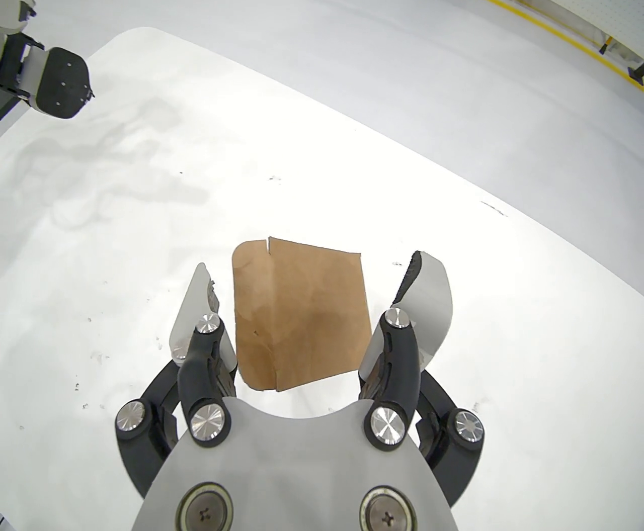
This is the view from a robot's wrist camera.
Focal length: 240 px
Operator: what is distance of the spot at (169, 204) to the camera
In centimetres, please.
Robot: That's 28.6 cm.
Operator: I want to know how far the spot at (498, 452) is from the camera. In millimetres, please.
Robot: The camera is 214 mm from the spot at (498, 452).
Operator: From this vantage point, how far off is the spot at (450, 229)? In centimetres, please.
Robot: That's 27.7 cm.
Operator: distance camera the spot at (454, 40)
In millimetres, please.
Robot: Depth: 1323 mm.
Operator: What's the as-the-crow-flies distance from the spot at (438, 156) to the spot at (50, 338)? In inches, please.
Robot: Estimated: 54.5 in.
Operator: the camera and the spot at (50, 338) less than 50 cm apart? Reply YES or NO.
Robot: YES
